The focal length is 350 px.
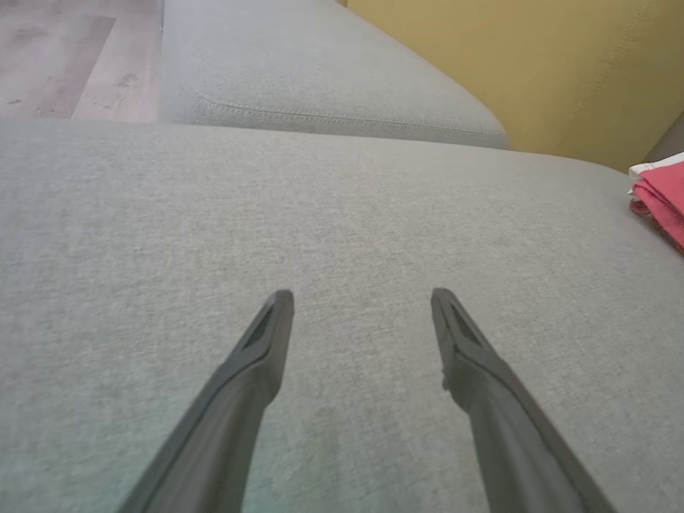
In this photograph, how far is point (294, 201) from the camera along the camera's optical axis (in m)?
0.209

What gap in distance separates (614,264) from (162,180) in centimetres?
30.3

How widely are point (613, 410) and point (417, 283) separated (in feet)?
0.347

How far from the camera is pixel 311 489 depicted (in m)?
0.102

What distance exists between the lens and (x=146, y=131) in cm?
25.2

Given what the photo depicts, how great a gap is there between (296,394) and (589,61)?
0.698m

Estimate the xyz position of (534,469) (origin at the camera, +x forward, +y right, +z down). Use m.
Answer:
(0.052, 0.031, 0.034)

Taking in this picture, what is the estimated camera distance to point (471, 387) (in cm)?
7.5

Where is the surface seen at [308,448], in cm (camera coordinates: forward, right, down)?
(11.0, -1.1, 6.2)

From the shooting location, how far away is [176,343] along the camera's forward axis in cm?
12.7

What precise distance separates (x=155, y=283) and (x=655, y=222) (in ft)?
1.426

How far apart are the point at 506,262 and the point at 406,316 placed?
0.087 metres

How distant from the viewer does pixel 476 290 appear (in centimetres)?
18.0

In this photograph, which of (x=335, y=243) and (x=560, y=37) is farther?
(x=560, y=37)

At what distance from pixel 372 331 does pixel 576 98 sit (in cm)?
64.8

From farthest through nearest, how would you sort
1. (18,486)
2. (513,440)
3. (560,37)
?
(560,37), (18,486), (513,440)

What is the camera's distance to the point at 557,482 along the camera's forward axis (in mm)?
49

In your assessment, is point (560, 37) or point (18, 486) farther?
point (560, 37)

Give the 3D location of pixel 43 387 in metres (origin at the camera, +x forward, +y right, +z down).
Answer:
(0.108, -0.093, 0.041)

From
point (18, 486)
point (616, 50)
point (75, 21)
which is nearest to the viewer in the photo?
point (18, 486)

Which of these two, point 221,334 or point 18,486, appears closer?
point 18,486

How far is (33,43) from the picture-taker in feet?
4.289

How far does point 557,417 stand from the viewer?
0.135m
